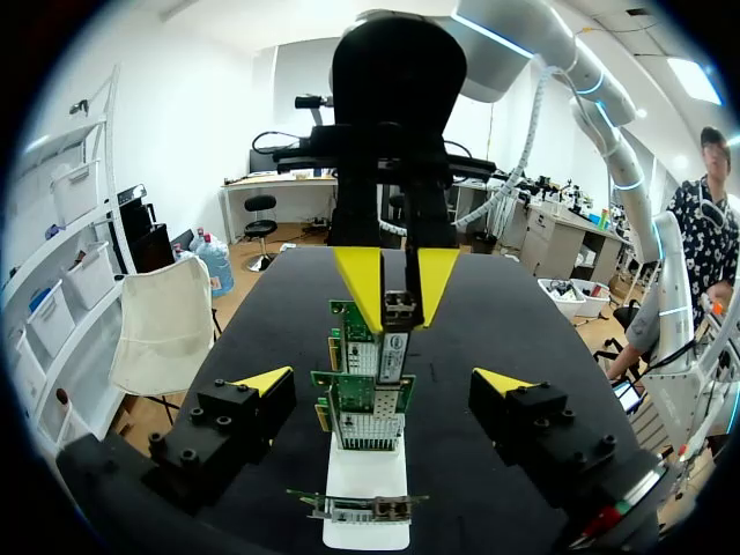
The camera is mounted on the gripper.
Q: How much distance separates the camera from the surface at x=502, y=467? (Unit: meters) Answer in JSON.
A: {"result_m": 0.19}
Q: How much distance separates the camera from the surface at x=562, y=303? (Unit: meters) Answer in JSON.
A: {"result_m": 1.48}
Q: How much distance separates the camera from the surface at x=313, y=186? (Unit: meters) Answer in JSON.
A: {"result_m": 2.80}
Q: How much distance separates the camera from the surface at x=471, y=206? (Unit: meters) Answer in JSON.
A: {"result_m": 2.68}
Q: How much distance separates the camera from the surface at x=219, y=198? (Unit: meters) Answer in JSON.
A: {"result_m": 2.16}
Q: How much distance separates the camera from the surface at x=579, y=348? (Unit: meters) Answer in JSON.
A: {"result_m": 0.34}
